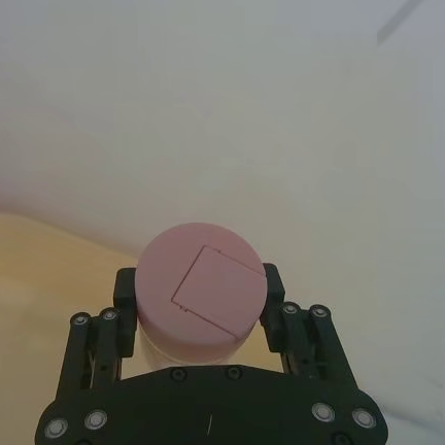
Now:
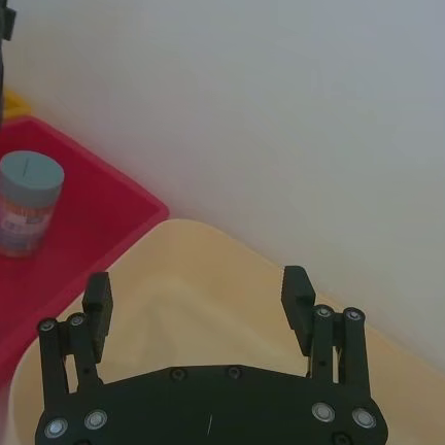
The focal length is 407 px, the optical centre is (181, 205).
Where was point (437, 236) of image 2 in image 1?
[248, 182]
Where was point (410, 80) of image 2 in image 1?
[192, 16]
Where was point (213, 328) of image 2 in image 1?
[42, 318]
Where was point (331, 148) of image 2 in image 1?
[127, 102]
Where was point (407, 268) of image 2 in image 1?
[227, 217]
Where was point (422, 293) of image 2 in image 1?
[245, 238]
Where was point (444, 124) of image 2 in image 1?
[234, 63]
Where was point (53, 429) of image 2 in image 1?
on the gripper
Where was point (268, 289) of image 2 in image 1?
[91, 267]
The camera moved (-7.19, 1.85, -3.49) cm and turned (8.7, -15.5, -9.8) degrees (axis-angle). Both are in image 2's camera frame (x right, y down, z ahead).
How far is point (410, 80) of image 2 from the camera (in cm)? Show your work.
In image 1: (192, 16)
Lens distortion: small
Corrected for the turn = (192, 16) rotated by (-8.7, 15.5, 9.8) degrees = (329, 93)
Parallax in x = 329 − 410 = -81 px
Pixels from centre = 329 − 181 = 148 px
Depth = (focal length × move right − pixels from centre × move ahead) ÷ parallax = (407 × (-7.19) − 148 × (-3.49)) ÷ (-81) = (-2926.33 − (-516.52)) ÷ (-81) = -2409.81 ÷ (-81) = 29.8 cm
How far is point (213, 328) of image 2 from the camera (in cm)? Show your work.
In image 1: (42, 318)
Lens distortion: small
Corrected for the turn = (42, 318) rotated by (-8.7, 15.5, 9.8) degrees = (131, 363)
Parallax in x = 131 − 213 = -82 px
Pixels from centre = 131 − 181 = -50 px
Depth = (focal length × move right − pixels from centre × move ahead) ÷ parallax = (407 × (-7.19) − (-50) × (-3.49)) ÷ (-82) = (-2926.33 − 174.5) ÷ (-82) = -3100.83 ÷ (-82) = 37.8 cm
